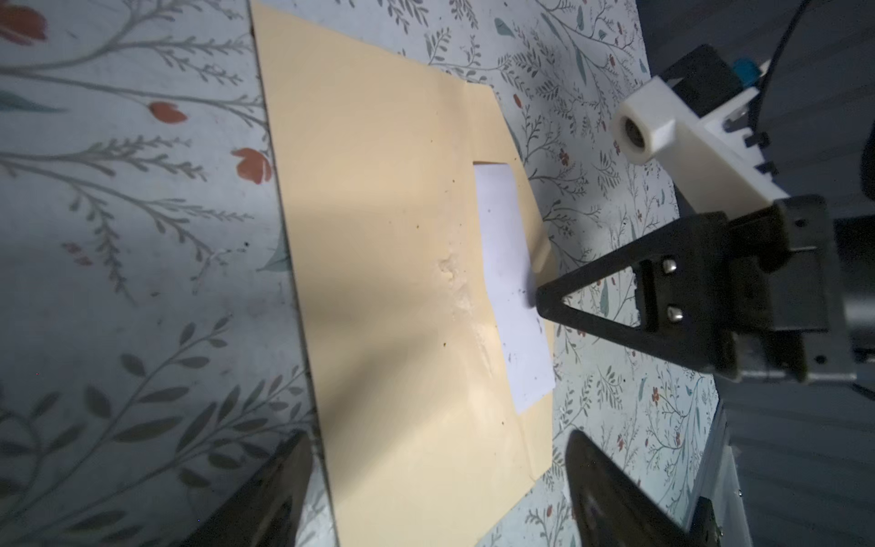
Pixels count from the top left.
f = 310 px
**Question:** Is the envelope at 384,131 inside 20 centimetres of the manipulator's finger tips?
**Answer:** yep

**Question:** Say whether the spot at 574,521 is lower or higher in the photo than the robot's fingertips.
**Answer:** lower

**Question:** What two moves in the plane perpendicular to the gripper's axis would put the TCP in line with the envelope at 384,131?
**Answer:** left: 2.2 centimetres; up: 7.9 centimetres

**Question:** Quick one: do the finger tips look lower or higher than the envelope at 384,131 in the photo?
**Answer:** lower

